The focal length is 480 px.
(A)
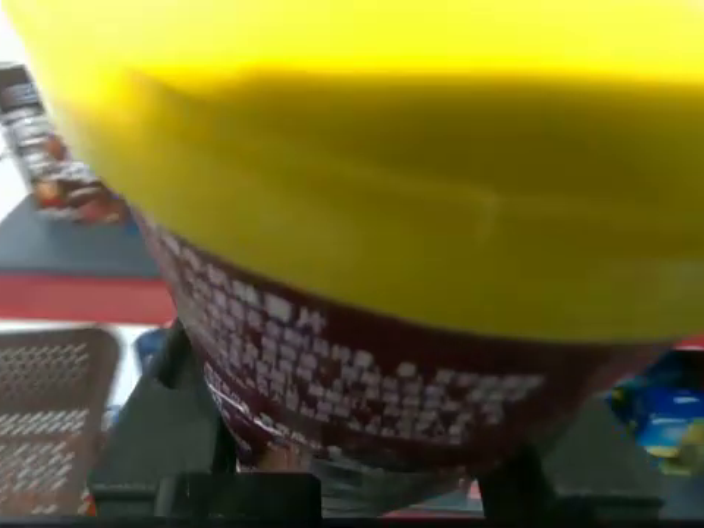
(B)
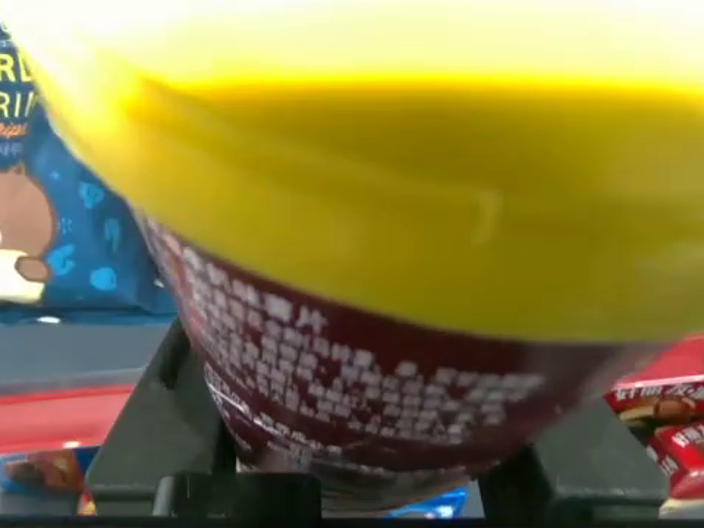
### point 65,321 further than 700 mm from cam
no

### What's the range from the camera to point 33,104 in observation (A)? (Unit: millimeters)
389

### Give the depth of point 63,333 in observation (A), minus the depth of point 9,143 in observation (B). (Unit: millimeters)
106

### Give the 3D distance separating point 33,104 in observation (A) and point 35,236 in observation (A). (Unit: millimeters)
114

